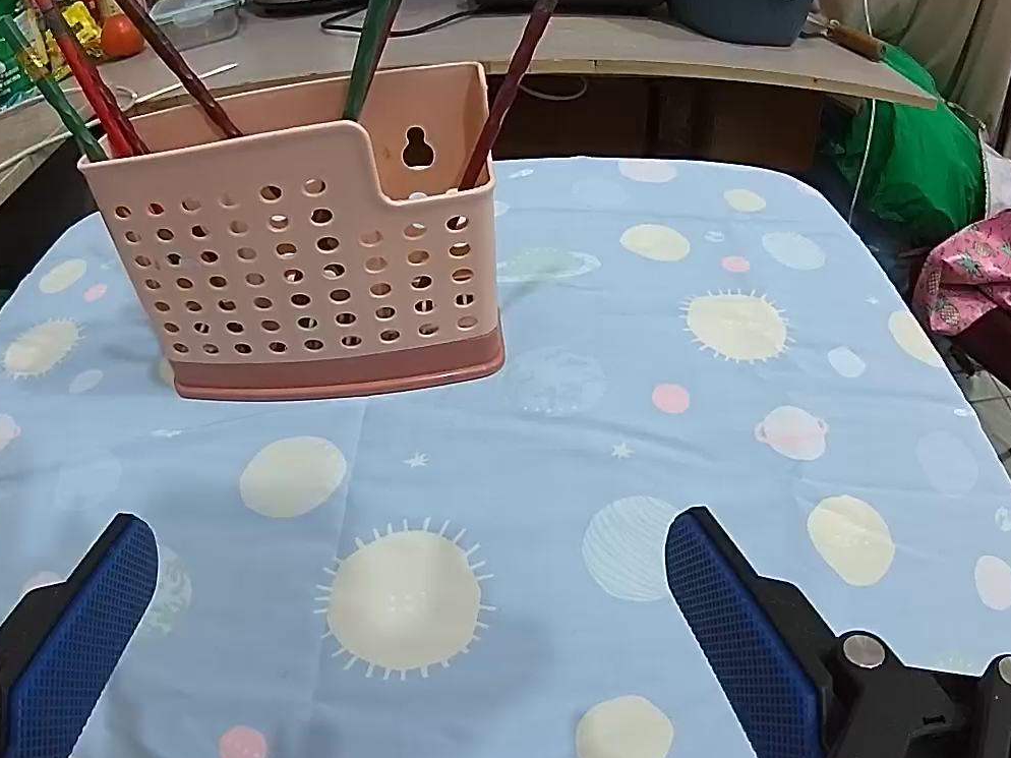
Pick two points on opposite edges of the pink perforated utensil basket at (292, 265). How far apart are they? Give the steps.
True span ~ 15.9 cm
Edge pixels: (278, 87), (316, 397)
Span in the image = sqrt((316 - 278)**2 + (397 - 87)**2) = 312 px
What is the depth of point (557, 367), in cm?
32.1
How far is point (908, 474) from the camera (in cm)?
23.7
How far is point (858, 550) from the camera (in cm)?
21.5
